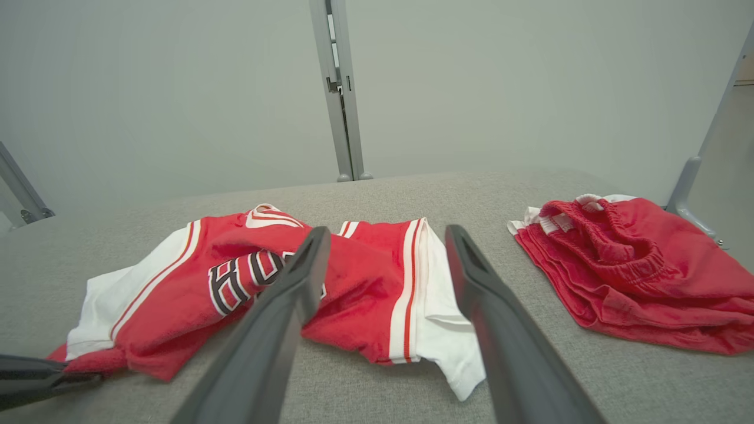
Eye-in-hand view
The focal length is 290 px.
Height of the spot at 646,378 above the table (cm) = 0.0
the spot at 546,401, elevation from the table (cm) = 14.7
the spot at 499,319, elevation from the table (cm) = 14.6
